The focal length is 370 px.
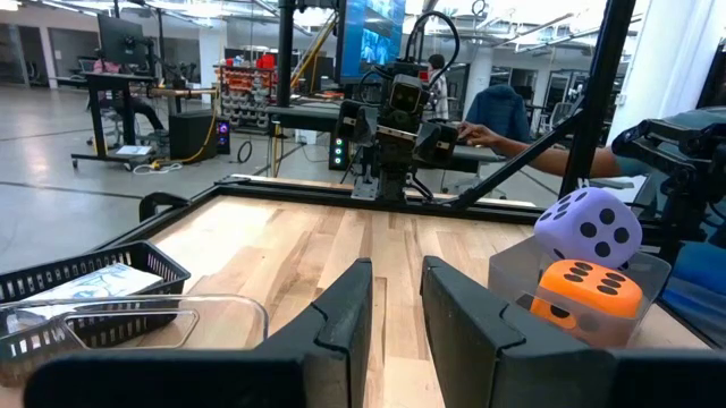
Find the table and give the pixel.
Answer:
(352, 255)

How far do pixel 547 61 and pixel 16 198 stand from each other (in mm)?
5617

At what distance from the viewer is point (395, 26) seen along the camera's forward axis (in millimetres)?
1459

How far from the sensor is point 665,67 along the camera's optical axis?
328.8 cm

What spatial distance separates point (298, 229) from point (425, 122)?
10.77 inches

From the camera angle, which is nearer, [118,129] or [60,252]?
[60,252]

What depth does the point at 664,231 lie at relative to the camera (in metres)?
0.750

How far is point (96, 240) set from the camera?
2363 mm

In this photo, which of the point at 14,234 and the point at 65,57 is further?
the point at 65,57

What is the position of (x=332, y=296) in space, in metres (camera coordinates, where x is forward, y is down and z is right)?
(0.079, 0.019, -0.007)

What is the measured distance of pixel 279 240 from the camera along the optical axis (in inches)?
22.75

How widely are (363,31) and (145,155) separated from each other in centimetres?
364.8

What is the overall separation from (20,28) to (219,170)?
3656mm

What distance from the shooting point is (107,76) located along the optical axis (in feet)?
11.679

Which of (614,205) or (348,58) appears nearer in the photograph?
(614,205)

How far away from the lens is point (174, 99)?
4394 millimetres

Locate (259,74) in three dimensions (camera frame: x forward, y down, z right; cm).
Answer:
(497.6, -181.5, -145.6)

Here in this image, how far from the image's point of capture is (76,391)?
36mm
